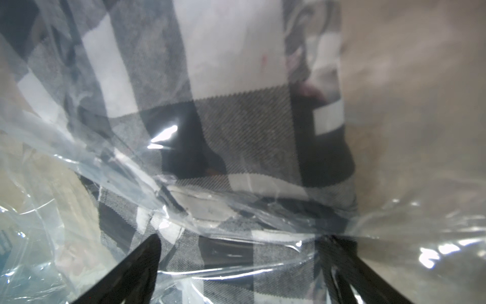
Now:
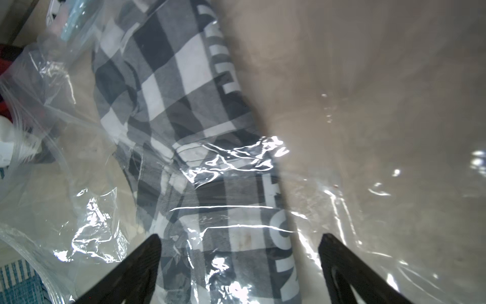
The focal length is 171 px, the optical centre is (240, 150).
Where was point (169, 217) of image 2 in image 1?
hidden
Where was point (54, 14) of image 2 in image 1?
out of view
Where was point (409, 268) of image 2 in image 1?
out of view
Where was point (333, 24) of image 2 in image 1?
out of view
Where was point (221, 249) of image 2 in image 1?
out of view
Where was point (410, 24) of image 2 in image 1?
out of view
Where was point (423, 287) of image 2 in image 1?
out of view
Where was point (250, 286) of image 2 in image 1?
out of view
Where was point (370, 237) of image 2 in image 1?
out of view
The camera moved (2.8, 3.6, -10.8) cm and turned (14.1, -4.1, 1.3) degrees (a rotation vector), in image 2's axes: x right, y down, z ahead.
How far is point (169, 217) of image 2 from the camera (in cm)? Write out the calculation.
In image 1: hidden, so can't triangulate
Depth by eye ~ 22.9 cm
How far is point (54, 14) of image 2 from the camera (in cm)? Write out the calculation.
In image 1: out of view, so can't triangulate
Depth by eye ~ 30.1 cm
